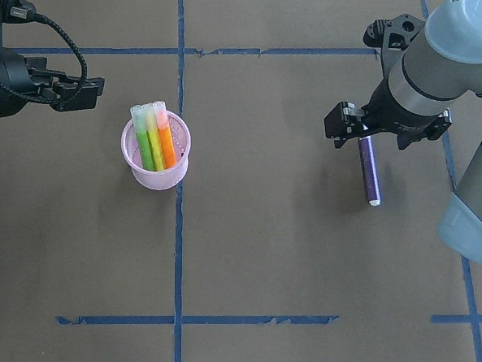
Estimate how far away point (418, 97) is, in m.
0.60
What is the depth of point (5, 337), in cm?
74.5
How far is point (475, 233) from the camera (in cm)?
53.2
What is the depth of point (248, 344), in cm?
74.7
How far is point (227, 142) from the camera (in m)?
0.85
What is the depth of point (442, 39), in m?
0.53
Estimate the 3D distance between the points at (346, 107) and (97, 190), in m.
0.37
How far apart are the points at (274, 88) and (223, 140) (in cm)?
11.6
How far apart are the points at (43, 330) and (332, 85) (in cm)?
54.8
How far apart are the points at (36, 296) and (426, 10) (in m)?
0.74
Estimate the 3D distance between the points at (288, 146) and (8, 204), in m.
0.41
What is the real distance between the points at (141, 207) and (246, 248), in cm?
16.0
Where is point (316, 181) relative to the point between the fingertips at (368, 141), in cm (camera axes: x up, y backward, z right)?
-5.7, -2.2, -6.9
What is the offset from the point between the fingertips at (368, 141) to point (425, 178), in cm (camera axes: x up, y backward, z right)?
-5.4, -2.5, 9.0
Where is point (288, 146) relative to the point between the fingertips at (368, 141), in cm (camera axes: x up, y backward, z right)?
-0.8, -4.4, -10.6
